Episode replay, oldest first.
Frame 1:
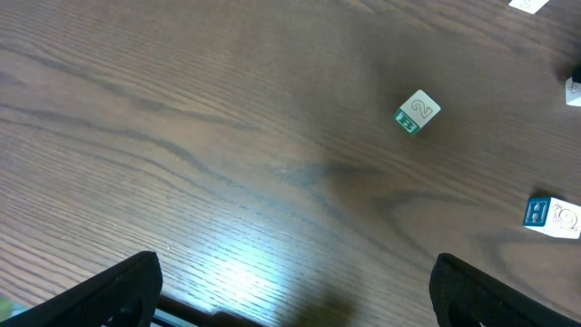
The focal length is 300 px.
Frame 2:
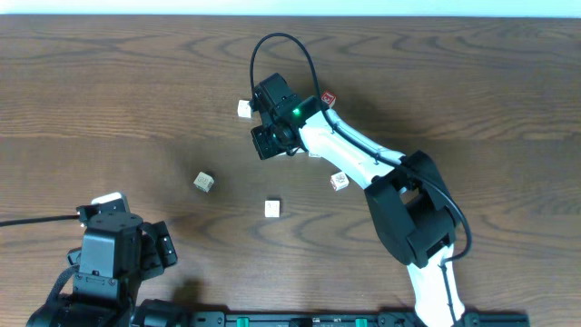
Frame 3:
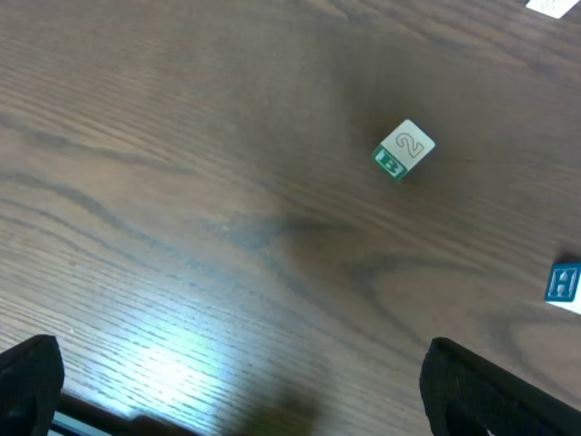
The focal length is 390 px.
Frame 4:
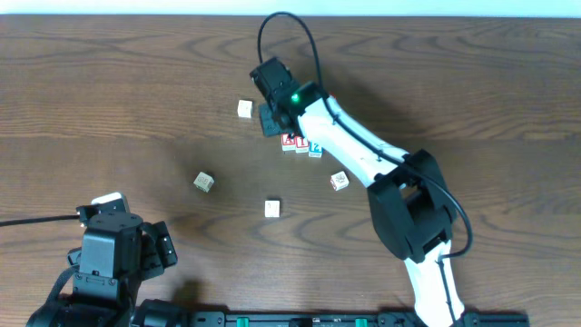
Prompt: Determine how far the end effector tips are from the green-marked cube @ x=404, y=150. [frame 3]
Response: about 25.2 cm

